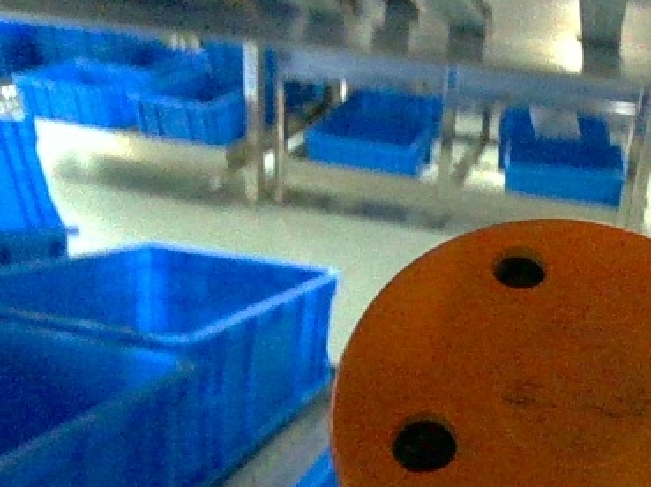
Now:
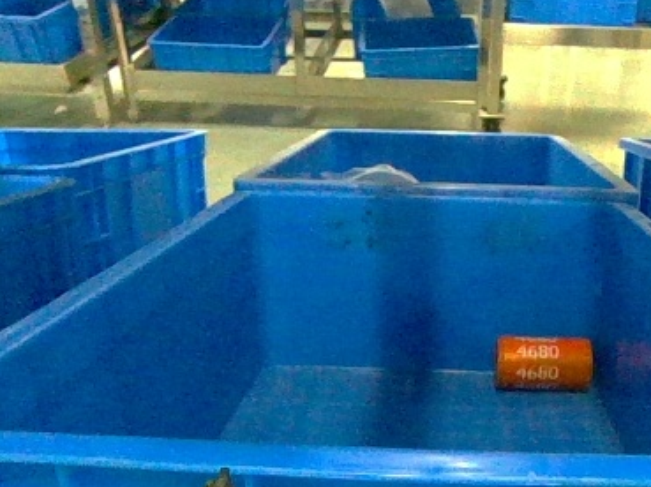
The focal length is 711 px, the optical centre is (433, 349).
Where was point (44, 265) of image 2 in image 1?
[145, 458]
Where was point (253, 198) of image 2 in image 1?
hidden
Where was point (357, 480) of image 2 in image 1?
out of view
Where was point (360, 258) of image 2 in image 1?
out of view
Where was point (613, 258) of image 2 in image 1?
out of view
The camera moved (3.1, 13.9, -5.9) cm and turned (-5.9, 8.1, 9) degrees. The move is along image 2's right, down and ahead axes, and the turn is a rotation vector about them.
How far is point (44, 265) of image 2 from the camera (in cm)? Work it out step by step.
In image 1: (145, 458)
Lens distortion: small
With the camera's turn undone = (145, 458) rotated by (5.9, -8.1, -9) degrees = (42, 443)
Disparity in y = 443 - 265 = 178 px
Pixels from centre = 443 - 349 = 94 px
Depth = (focal length × move down - pixels from centre × move ahead) / disparity = (711 × 13.9 - 94 × (-5.9)) / 178 = (9882.9 - (-554.6)) / 178 = 10437.5 / 178 = 58.6 cm
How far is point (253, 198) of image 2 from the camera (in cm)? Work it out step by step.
In image 1: hidden, so can't triangulate
Estimated depth ≈ 57.9 cm
